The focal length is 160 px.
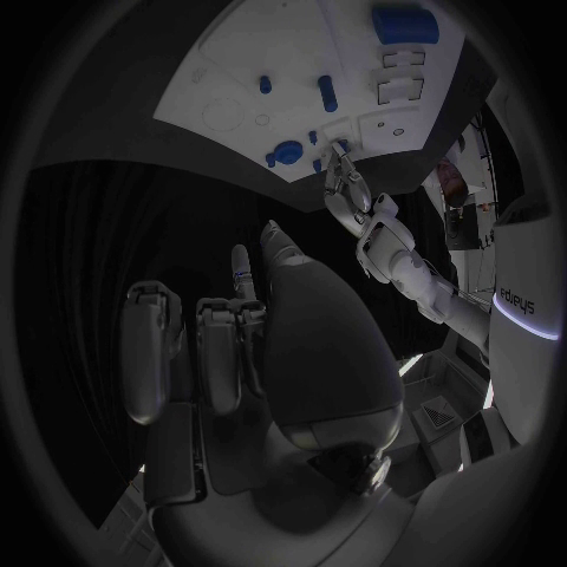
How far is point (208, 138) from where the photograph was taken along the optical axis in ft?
0.727

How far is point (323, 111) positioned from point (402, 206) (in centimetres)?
123.6

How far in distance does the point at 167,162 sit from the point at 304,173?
1.154ft

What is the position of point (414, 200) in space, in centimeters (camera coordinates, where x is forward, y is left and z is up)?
(95.5, -110.8, 54.6)

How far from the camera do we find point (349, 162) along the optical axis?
24.3 centimetres

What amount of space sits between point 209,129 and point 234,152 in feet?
0.293

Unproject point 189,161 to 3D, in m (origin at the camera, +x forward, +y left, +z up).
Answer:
(0.266, 0.190, 0.207)

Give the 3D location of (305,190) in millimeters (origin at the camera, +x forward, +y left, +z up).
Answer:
(555, -99, 279)

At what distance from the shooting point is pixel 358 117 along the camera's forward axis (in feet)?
0.645

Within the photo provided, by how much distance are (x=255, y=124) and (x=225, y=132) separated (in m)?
0.054

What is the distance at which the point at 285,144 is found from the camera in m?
0.268

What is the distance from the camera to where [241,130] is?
21.9 centimetres

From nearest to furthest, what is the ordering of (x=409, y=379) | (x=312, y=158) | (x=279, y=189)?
(x=312, y=158)
(x=279, y=189)
(x=409, y=379)

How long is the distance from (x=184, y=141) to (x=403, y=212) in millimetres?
1421

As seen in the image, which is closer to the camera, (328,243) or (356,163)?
(356,163)

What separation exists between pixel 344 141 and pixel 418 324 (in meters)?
1.378

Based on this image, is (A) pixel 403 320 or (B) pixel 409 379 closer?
(A) pixel 403 320

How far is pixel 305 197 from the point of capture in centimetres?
63.2

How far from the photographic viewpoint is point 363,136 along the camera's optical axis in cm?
23.8

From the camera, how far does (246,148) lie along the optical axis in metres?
0.269

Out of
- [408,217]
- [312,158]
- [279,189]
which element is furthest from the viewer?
[408,217]

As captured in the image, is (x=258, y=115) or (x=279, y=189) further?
(x=279, y=189)

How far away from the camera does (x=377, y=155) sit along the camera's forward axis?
0.304 m
